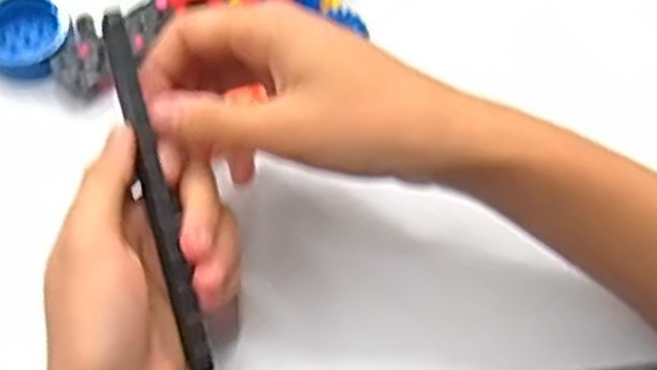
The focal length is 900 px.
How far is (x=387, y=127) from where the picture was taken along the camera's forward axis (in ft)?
1.114

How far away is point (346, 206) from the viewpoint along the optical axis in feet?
1.401

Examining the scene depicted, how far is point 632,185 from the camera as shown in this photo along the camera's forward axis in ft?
1.138

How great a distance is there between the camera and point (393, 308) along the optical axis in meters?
0.413

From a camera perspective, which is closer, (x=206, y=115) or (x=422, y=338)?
(x=206, y=115)

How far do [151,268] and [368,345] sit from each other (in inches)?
4.11

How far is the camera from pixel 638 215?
34.7 centimetres

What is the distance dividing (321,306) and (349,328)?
0.053ft

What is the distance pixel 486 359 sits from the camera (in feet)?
1.330

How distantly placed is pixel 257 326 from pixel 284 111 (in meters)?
0.107

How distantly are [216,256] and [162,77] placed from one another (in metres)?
0.082

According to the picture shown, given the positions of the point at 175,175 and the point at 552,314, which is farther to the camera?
the point at 552,314

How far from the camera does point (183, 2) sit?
1.475ft

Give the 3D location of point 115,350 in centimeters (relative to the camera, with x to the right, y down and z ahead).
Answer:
(-7.6, 5.9, 31.5)

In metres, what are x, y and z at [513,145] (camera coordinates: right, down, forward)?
(0.067, -0.014, 0.341)

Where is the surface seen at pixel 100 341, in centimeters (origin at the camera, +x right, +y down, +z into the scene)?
(-8.1, 5.6, 31.1)

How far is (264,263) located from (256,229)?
0.053 feet

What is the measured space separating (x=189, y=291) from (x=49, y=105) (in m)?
0.149

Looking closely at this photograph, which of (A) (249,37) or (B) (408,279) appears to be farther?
(B) (408,279)

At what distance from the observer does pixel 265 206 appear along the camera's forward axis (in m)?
0.416

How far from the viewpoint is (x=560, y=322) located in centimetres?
41.0
